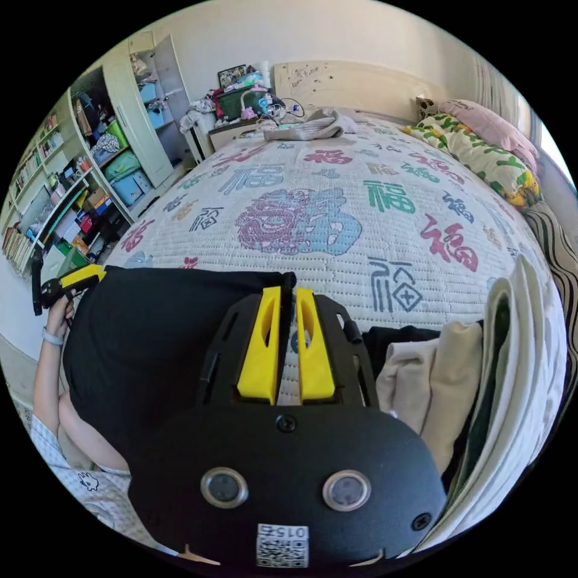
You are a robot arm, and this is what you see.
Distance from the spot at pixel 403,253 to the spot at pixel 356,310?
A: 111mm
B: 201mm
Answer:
A
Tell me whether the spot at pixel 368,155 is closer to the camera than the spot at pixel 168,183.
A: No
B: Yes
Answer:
B
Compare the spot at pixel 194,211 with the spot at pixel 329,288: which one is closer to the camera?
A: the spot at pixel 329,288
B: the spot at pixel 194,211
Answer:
A
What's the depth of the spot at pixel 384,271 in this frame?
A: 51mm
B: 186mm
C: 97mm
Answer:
B
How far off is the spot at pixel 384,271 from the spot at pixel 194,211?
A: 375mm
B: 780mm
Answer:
A
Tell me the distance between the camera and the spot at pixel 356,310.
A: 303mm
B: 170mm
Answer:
B
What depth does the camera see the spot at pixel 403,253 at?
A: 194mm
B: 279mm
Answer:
A
